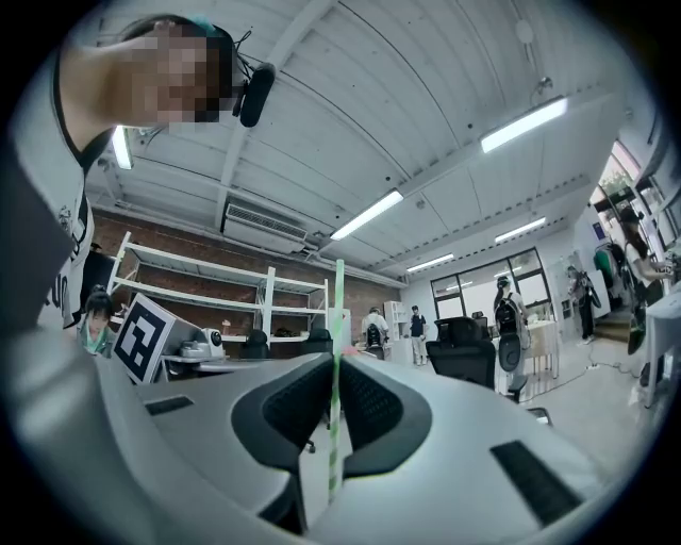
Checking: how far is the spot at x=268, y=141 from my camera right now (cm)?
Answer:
128.0 centimeters.
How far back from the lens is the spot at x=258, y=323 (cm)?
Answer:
219.9 centimeters or so.
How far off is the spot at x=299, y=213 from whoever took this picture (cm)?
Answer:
228.2 centimeters.
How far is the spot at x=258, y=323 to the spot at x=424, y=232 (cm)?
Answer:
340.3 centimeters
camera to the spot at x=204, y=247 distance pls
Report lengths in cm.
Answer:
207.1 centimeters or so.
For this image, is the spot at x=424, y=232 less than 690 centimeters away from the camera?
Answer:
Yes
